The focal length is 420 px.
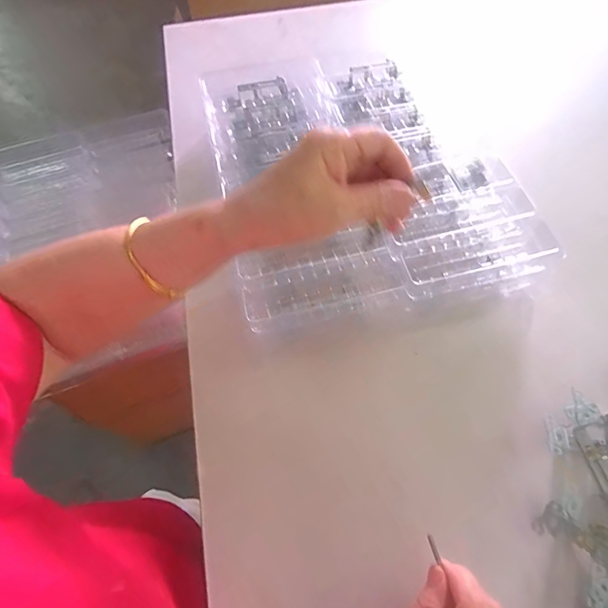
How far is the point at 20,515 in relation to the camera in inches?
9.53

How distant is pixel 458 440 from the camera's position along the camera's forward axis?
16.57 inches

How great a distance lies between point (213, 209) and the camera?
30.6 cm

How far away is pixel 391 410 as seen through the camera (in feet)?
1.496

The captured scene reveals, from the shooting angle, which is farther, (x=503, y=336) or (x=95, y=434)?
(x=95, y=434)

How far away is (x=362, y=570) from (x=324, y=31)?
937 millimetres

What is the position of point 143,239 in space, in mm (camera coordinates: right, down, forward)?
(-120, -48, 323)

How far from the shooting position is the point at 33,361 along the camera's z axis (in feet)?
1.070

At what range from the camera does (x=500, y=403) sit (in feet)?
1.413

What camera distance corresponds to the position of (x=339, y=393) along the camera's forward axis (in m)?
0.473

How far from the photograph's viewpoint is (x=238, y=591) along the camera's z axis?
39.1 centimetres

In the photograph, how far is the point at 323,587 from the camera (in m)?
0.381

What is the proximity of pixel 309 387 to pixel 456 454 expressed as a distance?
169 mm

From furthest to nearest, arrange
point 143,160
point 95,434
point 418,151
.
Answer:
1. point 95,434
2. point 143,160
3. point 418,151

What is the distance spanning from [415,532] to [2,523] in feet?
1.058

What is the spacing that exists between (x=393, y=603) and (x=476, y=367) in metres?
0.239

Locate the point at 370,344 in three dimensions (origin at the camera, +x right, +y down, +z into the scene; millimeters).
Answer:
(77, 47, 477)

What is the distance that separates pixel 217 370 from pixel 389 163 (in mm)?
283

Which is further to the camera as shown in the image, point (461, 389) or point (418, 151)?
point (418, 151)

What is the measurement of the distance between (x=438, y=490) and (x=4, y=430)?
1.177 feet

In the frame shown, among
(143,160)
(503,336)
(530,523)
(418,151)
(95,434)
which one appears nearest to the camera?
(530,523)

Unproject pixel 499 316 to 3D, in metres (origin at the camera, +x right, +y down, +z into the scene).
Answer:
(0.227, 0.014, 0.474)

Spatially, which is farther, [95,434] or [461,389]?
[95,434]
